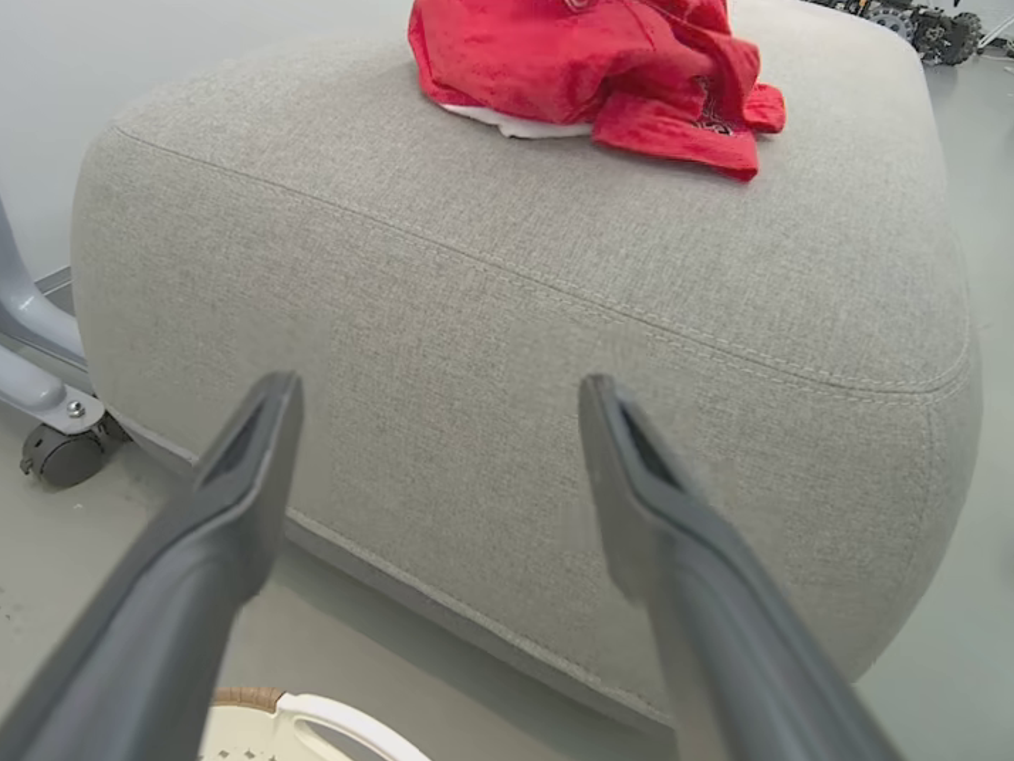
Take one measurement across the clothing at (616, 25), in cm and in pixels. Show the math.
Actual size: about 19.1 cm
Endpoints: (409, 25), (730, 25)
Size in the image = 730 - 409 = 321 px
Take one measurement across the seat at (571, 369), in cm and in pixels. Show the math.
Actual size: about 55.3 cm
Endpoints: (122, 419), (978, 325)
Size in the image = sqrt((978 - 122)^2 + (419 - 325)^2) = 861 px
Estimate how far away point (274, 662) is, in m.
0.544
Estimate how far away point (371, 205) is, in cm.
38.2
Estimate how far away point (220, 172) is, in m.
0.416
